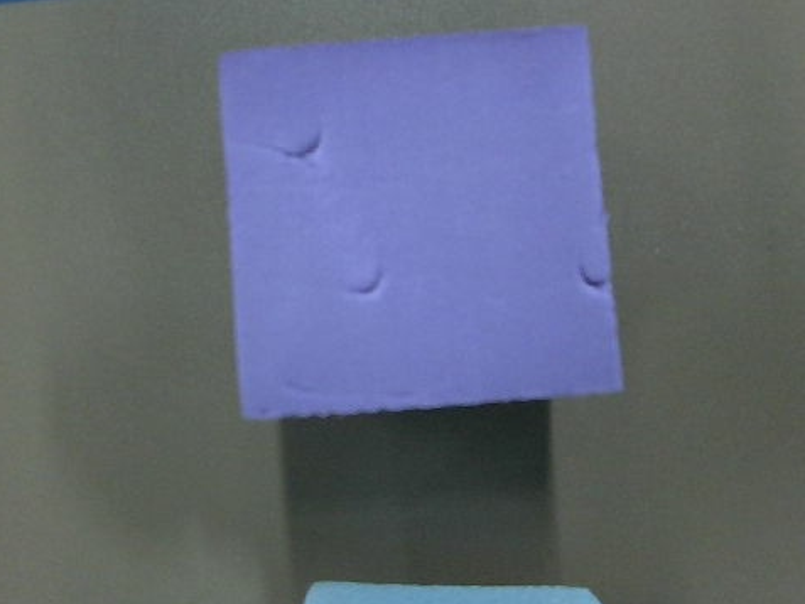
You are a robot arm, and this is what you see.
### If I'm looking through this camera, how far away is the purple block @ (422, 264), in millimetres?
125 millimetres

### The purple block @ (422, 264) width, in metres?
0.060 metres

